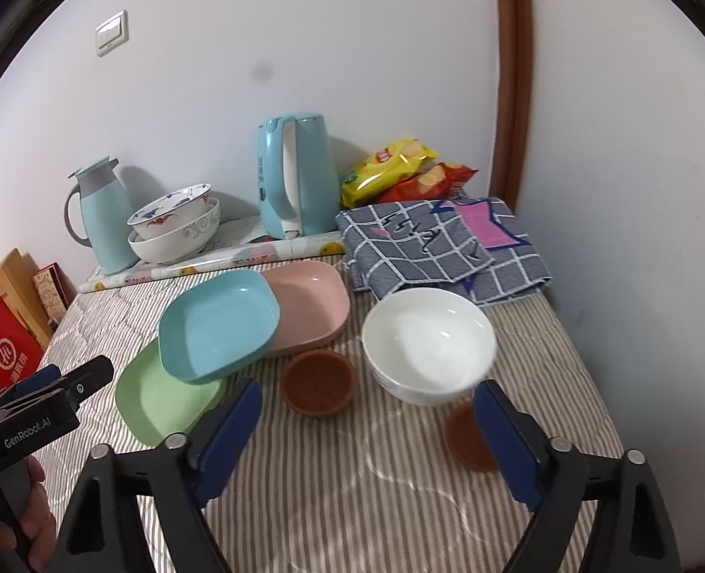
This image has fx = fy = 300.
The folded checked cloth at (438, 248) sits 39.1 centimetres from the camera.
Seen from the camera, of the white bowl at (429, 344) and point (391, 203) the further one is point (391, 203).
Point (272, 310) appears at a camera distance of 29.7 centimetres.
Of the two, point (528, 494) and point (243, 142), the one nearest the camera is point (528, 494).
